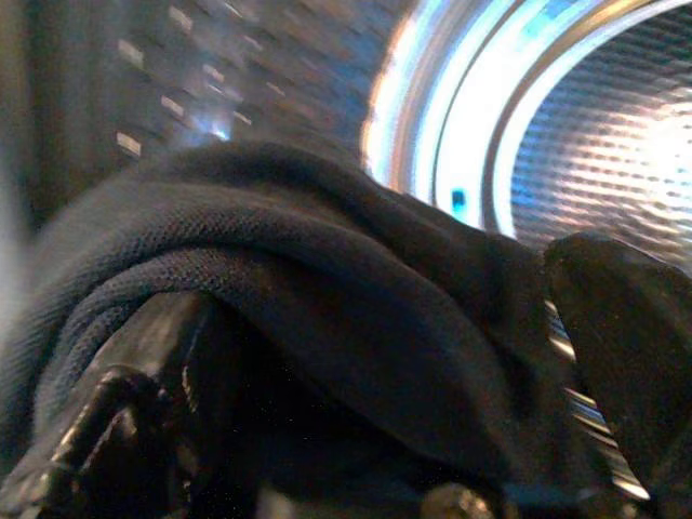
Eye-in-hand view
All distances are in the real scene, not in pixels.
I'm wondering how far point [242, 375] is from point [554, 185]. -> I'd say 0.444 metres.
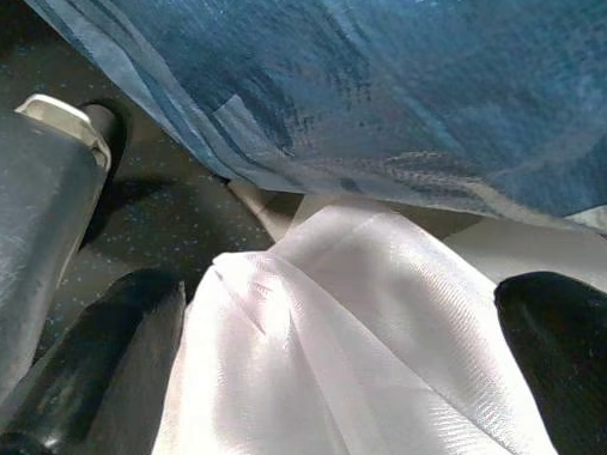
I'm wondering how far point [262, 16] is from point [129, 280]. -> I'd say 0.073 metres.
